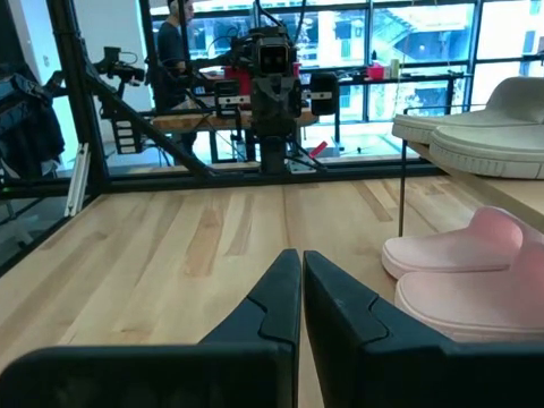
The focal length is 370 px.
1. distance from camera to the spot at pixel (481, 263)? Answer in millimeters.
~402 millimetres.
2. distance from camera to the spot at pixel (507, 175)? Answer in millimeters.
~280 millimetres.
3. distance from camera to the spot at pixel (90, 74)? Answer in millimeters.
~699 millimetres.
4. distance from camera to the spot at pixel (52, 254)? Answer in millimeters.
~524 millimetres.
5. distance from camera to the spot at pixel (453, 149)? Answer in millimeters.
~295 millimetres.
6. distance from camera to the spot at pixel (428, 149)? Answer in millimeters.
~341 millimetres.
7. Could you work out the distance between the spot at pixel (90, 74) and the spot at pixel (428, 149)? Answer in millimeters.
~640 millimetres.
